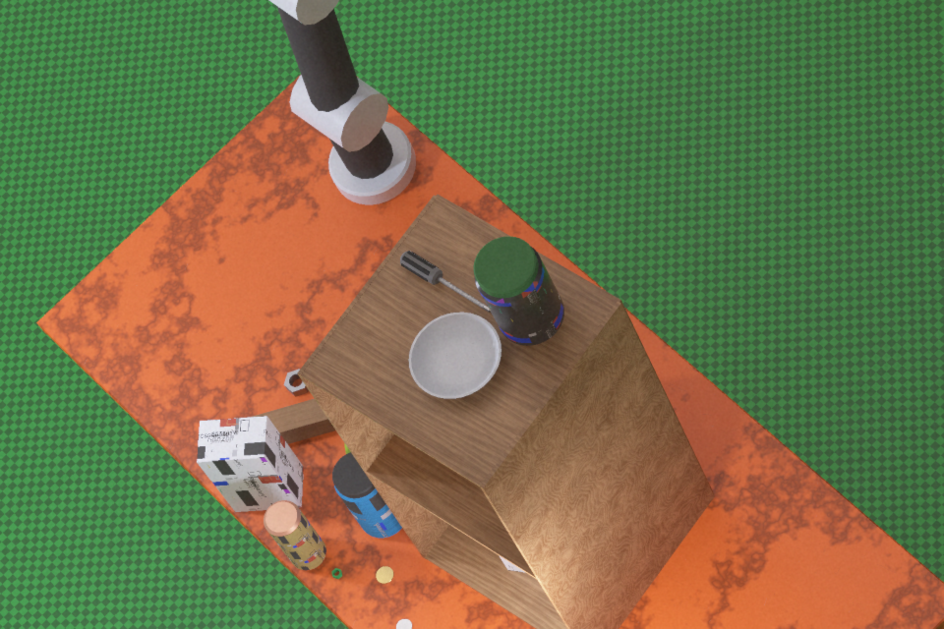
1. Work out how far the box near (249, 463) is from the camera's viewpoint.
It's 5.04 m away.
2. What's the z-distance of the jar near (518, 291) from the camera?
Its depth is about 4.38 m.
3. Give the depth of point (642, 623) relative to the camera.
Around 4.97 m.
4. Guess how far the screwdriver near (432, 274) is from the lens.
About 4.56 m from the camera.
